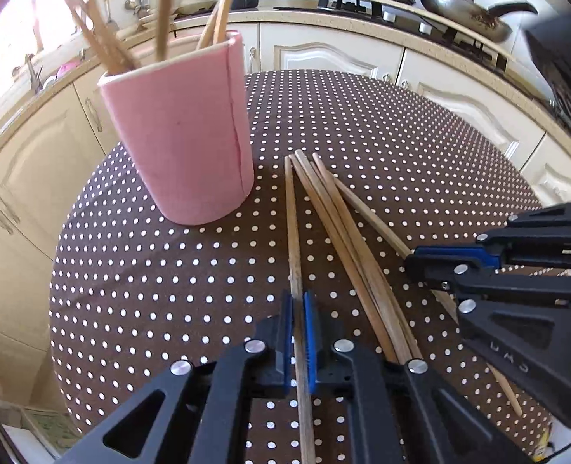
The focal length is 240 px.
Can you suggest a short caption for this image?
Gripper reaching for wooden sticks

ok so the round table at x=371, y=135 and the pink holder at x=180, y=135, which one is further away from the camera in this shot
The round table.

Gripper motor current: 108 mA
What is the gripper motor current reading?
108 mA

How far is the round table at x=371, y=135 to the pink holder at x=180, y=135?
18.3 cm.

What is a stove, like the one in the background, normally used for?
Cooking food

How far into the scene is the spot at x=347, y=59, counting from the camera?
46.2 cm.

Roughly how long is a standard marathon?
A standard marathon is about 42 kilometres long.

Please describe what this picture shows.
Black robot grippers reach over a polka-dot covered table with thin wooden sticks and a pink cup on it, in a kitchen setting.

